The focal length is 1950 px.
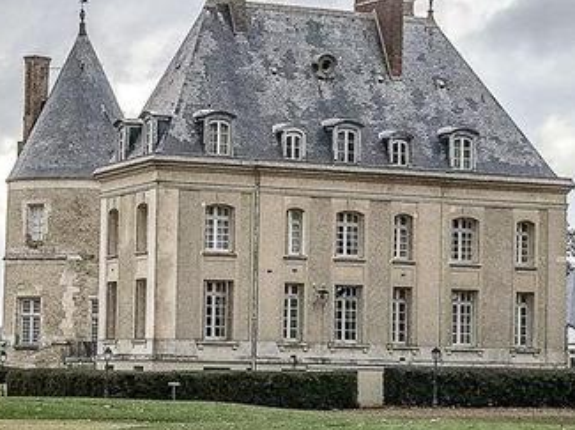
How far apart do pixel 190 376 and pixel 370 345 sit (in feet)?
37.9

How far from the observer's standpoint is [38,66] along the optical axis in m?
67.3

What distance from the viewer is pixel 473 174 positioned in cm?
5801

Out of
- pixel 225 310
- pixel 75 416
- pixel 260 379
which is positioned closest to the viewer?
pixel 75 416

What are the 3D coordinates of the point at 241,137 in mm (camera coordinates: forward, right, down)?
(55935, -1321, -2233)

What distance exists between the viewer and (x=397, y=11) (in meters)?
59.5

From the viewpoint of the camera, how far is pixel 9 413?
122 feet

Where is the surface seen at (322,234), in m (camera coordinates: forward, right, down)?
(56.41, 1.02, 0.56)

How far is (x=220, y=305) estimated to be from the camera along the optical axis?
55194 mm

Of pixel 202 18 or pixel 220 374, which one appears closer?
pixel 220 374

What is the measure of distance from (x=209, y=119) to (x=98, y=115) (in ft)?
31.2

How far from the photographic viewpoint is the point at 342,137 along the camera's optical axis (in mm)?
57094

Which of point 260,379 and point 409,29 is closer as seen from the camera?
point 260,379

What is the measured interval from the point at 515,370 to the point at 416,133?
35.1ft

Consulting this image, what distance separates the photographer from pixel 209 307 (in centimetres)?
5501

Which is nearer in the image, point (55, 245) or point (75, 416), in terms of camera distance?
point (75, 416)

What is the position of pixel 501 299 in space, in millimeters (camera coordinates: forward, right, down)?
(58346, 6399, 2536)

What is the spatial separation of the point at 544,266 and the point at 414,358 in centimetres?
533

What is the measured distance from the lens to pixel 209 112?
55.4 metres

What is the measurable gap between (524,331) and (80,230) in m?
14.6

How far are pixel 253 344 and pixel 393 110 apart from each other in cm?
874

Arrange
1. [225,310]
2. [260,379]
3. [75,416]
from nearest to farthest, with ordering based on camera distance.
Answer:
[75,416]
[260,379]
[225,310]

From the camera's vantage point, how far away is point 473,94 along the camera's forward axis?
60.5 m
